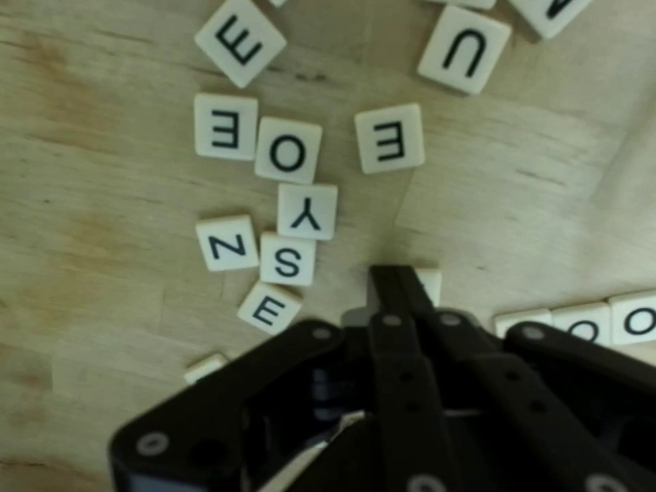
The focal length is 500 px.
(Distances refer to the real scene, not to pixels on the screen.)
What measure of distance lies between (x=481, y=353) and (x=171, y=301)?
118 mm

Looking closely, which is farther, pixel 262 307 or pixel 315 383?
pixel 262 307

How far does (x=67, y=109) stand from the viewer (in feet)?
0.49

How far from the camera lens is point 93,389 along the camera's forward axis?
0.21 metres

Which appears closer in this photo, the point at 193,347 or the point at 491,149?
the point at 491,149

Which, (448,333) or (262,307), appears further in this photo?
(262,307)

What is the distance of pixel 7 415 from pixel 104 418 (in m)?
0.04

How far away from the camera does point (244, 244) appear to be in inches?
6.53

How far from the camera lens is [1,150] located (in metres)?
0.16

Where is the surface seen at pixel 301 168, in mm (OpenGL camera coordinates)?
(-8, 24, -153)

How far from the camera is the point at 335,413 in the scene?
124mm

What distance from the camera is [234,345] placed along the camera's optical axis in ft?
0.63

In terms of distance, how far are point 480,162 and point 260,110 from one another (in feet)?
0.22

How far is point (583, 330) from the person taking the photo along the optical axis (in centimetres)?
17.9

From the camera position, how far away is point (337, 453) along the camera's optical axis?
86mm

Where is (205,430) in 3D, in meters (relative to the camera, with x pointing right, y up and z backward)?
(-0.022, -0.033, -0.087)

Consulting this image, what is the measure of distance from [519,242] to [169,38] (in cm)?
12.5

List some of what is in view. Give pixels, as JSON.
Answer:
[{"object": "tile", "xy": [432, 286]}]
